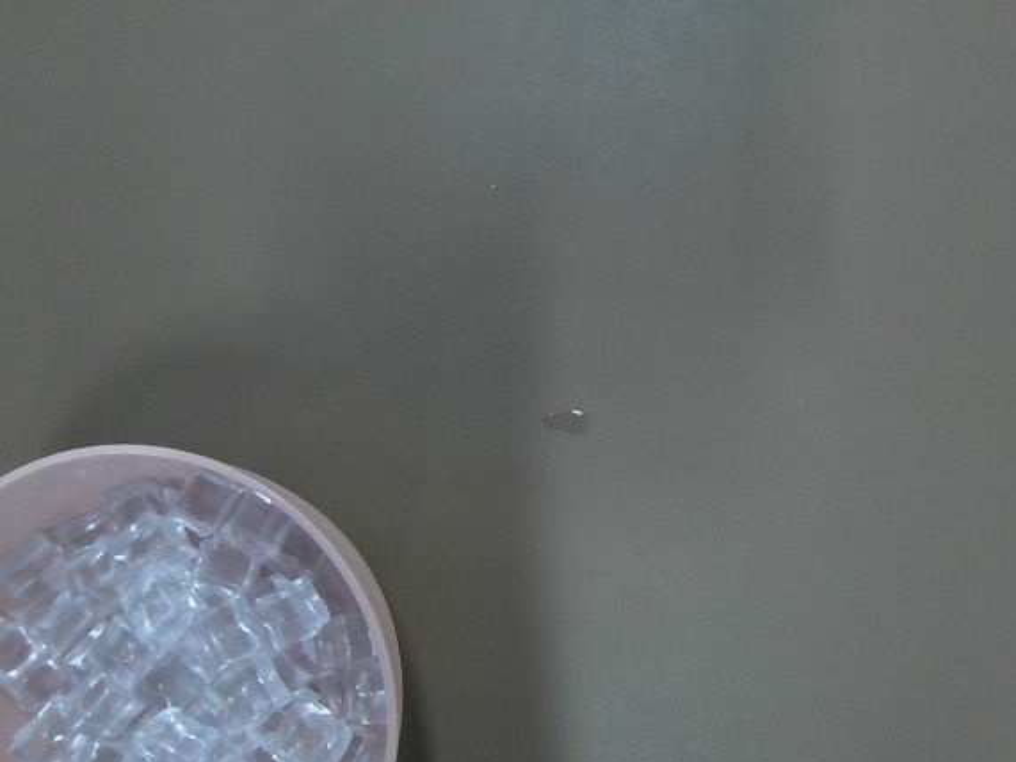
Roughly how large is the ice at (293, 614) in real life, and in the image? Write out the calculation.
Actual span ≈ 2.7 cm
Edges: (276, 578), (304, 637)
Span in the image = √((304 − 276)² + (637 − 578)²) = 65 px
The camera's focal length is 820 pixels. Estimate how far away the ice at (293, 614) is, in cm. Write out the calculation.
Depth = focal length × actual span ÷ span in the image = 820 × 2.7 ÷ 65 = 34.1 cm
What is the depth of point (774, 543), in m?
0.38
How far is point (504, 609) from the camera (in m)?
0.39
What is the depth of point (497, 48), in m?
0.39
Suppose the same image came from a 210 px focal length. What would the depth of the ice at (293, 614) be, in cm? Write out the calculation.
Depth = focal length × actual span ÷ span in the image = 210 × 2.7 ÷ 65 = 8.7 cm
